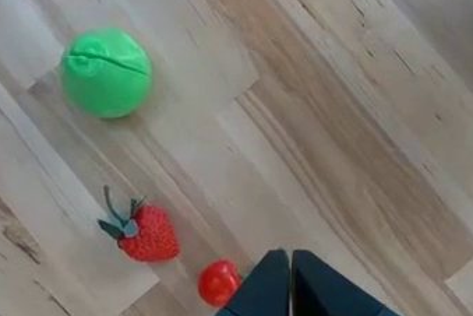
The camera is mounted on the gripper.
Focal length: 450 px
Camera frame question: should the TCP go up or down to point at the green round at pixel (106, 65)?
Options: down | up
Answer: up
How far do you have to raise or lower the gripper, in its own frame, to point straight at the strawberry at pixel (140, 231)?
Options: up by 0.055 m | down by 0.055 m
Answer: down by 0.055 m
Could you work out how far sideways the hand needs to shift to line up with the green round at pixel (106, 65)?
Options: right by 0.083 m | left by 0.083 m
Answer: left by 0.083 m
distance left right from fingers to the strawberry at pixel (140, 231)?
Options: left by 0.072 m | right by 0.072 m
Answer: left by 0.072 m
